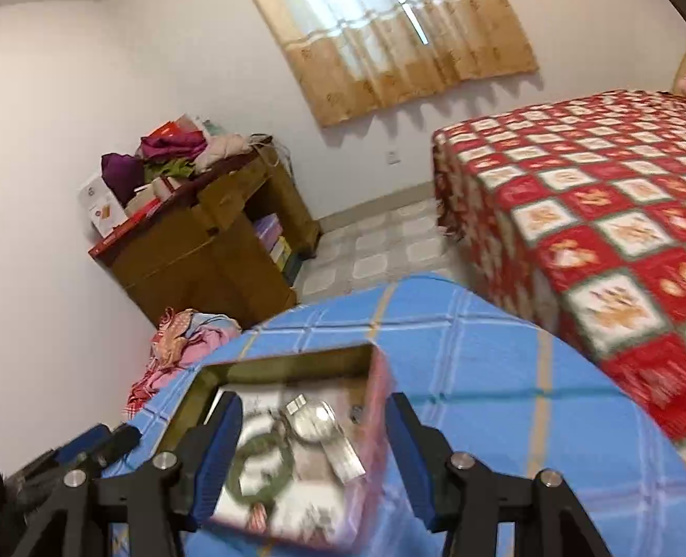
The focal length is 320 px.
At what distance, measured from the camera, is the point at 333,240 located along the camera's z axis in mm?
2158

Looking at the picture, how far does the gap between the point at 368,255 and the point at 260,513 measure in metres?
1.65

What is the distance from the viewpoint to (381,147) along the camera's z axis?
1967 mm

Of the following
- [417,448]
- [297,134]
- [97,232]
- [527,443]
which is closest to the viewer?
[417,448]

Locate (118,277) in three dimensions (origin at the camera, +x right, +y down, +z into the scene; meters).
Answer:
(-1.019, -0.032, 1.202)

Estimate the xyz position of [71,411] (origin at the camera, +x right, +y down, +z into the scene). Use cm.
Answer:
(-101.5, 47.3, 79.7)

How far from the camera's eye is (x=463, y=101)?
5.662 feet

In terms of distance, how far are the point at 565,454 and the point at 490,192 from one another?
19.22 inches

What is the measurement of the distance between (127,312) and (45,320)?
436 mm

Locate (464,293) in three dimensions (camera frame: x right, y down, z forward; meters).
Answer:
(0.121, 0.013, 0.303)

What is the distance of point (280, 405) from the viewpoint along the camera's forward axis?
0.917ft

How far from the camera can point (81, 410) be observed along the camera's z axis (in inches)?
32.99

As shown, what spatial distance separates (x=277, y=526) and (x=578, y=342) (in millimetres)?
310

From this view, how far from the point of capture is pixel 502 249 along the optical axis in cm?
56.5

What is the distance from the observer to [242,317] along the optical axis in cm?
126.9

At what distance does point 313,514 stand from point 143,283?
134.2 cm

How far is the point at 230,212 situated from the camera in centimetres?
116.7

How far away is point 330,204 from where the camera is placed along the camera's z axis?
87.95 inches

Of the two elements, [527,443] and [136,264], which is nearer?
[527,443]

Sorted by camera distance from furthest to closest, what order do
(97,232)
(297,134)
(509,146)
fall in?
(297,134) > (97,232) > (509,146)

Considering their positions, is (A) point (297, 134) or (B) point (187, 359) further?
(A) point (297, 134)

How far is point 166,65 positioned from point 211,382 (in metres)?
2.36

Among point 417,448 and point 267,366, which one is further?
point 267,366
